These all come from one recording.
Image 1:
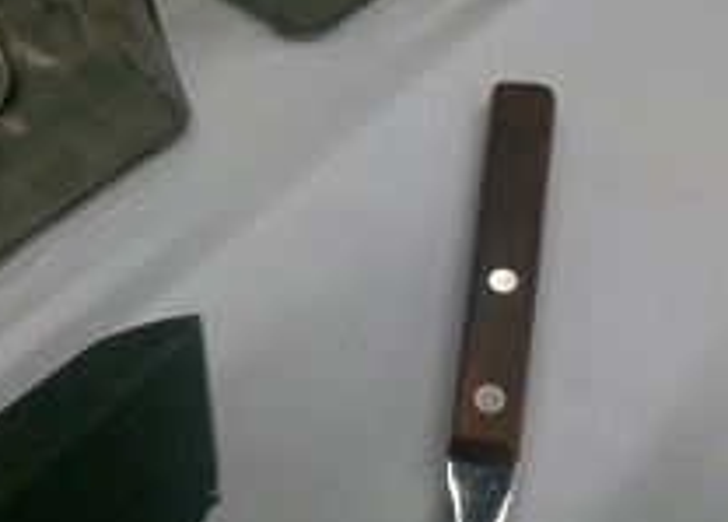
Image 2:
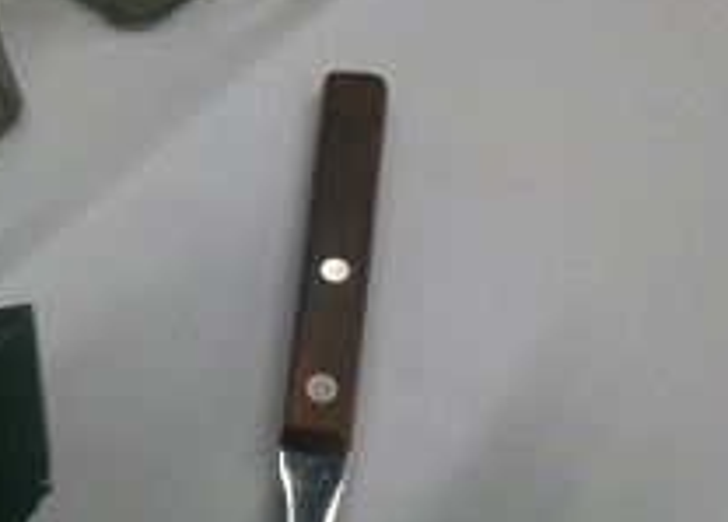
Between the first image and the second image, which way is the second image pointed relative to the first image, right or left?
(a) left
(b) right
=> b
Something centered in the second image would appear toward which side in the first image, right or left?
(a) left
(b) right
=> b
